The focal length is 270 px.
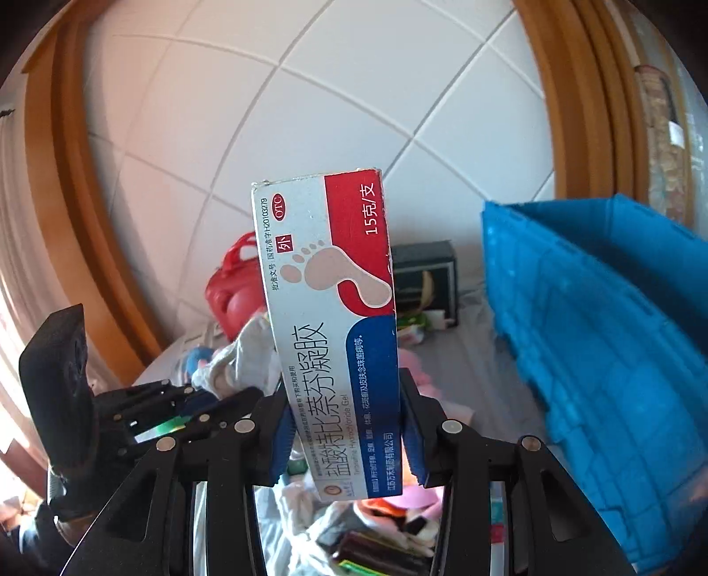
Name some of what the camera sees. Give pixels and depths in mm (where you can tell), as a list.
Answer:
- blue plastic crate (598, 332)
- cloth (230, 363): 180 mm

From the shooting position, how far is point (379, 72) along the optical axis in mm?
523

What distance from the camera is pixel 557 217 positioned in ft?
1.317

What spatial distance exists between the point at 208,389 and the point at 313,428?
112mm

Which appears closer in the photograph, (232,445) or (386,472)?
(232,445)

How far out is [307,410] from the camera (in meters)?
0.090

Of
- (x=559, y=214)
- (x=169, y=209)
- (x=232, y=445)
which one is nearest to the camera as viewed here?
(x=232, y=445)

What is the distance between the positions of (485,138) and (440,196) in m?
0.231

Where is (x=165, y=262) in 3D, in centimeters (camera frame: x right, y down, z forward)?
(-65.0, -14.3, 80.5)

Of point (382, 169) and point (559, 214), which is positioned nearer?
point (559, 214)

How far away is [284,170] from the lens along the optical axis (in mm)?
670

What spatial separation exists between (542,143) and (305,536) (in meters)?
1.078

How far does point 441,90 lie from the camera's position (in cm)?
53.9

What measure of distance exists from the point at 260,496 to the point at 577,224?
0.782 metres

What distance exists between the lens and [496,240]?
1.269 feet

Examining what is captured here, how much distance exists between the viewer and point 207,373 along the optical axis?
0.170 meters

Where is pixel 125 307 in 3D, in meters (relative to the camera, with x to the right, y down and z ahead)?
(-0.831, 0.019, 0.771)

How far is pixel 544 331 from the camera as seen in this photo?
0.280 m
